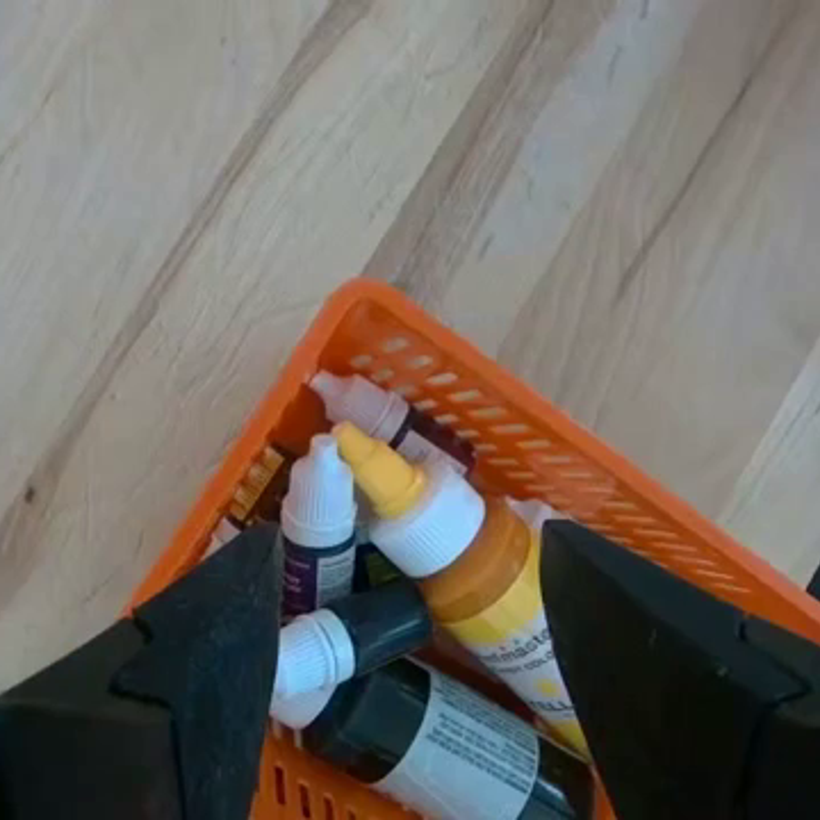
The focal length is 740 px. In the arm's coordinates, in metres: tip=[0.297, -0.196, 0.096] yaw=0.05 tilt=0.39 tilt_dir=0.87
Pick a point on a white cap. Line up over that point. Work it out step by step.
White cap: at (320, 504)
Spot straight below the gripper: (312, 484)
Offset right in the picture ≈ 0.002 m
Offset up in the picture ≈ -0.004 m
Picture right, in the arm's axes = (cos(yaw), sin(yaw)) = (cos(0.05), sin(0.05)) = (0.999, 0.050)
Picture up, in the arm's axes = (-sin(yaw), cos(yaw)) = (-0.050, 0.999)
Move = offset right * picture right + offset up * picture up = 0.002 * (0.999, 0.050) + (-0.004) * (-0.050, 0.999) = (0.002, -0.004) m
New position = tip + move = (0.297, -0.196) + (0.002, -0.004) = (0.299, -0.200) m
Length of the move = sqrt(0.002^2 + (-0.004)^2) = 0.004 m
Lined up already (within 0.02 m)? 0.004 < 0.02, so yes
